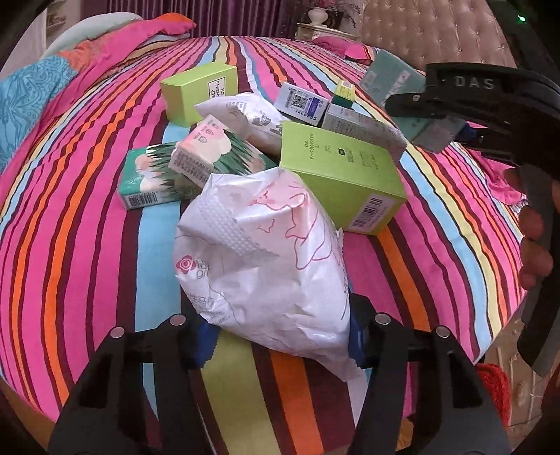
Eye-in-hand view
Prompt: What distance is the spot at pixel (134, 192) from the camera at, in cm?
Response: 12.4 centimeters

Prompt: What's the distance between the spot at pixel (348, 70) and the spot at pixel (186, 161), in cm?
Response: 68.5 centimeters

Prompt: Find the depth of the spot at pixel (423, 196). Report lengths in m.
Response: 0.202 meters

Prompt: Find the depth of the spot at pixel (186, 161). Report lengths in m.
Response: 0.115 meters

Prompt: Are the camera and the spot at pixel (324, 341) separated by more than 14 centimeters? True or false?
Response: False

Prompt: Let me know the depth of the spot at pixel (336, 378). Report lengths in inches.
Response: 3.9 inches

